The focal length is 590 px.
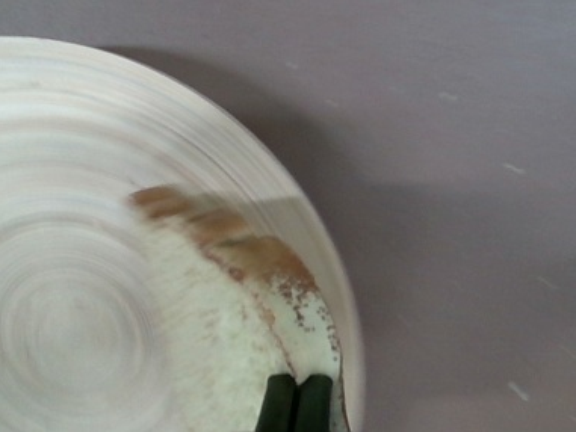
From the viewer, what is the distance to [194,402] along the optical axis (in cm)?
19.3

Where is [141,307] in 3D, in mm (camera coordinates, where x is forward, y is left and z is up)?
(306, 74, -46)

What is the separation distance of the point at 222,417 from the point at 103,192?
143 millimetres

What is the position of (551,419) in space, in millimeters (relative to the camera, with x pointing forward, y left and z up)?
(298, -138, -107)

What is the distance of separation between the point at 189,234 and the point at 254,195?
8.5 cm

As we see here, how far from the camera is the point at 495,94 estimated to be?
26.5cm

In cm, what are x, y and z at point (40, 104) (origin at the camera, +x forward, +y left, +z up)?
(26.9, 11.1, 5.0)

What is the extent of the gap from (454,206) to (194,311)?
15.1 centimetres

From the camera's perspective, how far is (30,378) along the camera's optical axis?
32.6 cm

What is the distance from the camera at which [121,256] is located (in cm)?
29.7

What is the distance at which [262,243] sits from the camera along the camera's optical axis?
0.174 meters

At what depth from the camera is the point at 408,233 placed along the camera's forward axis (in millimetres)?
286

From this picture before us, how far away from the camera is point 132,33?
0.284 meters

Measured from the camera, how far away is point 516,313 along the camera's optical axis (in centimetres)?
28.8

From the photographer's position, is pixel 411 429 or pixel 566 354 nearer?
pixel 566 354

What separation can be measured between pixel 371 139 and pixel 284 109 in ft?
0.144

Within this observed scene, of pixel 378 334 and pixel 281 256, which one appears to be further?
pixel 378 334

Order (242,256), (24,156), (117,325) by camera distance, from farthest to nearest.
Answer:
(117,325) > (24,156) > (242,256)

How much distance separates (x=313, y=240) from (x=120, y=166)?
0.315ft

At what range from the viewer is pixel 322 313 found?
0.162 meters

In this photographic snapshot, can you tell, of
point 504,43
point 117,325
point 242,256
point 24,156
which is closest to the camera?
point 242,256

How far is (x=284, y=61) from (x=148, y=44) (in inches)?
2.61
